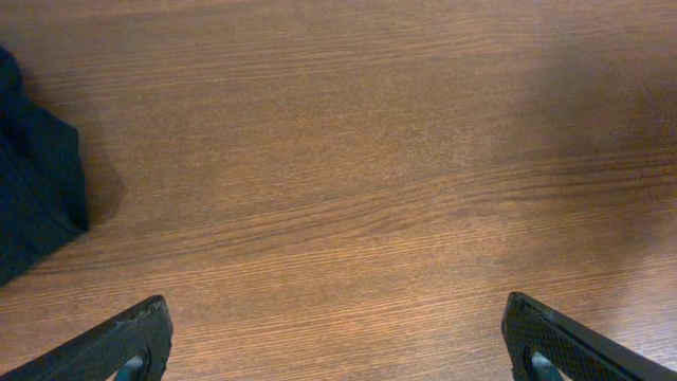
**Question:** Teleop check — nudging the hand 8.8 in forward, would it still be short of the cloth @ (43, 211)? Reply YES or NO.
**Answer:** NO

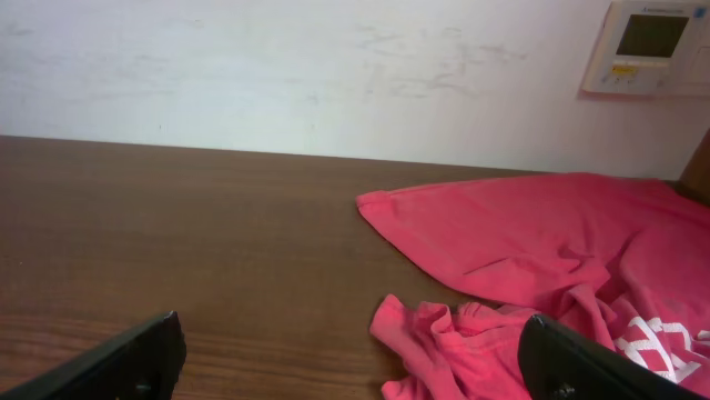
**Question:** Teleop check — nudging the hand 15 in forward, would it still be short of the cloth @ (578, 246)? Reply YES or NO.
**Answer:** NO

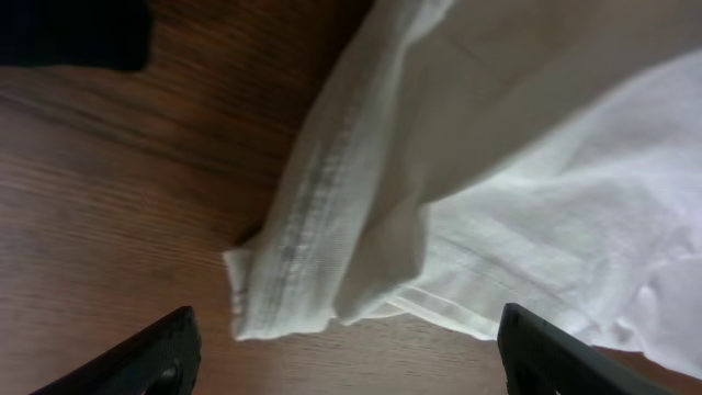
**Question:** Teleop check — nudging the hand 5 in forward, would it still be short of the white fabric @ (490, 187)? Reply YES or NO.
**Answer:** NO

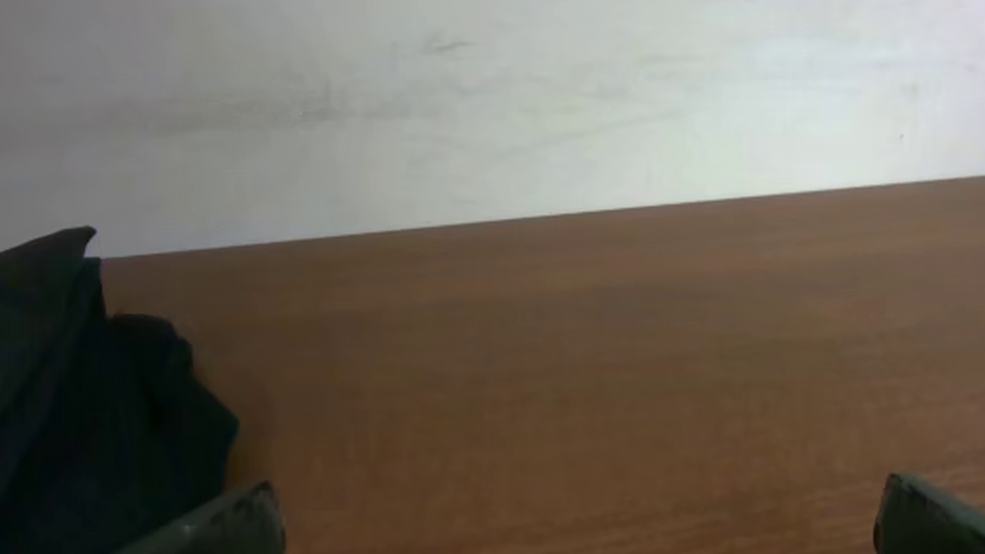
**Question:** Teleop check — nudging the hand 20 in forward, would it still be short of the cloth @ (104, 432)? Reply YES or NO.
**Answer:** NO

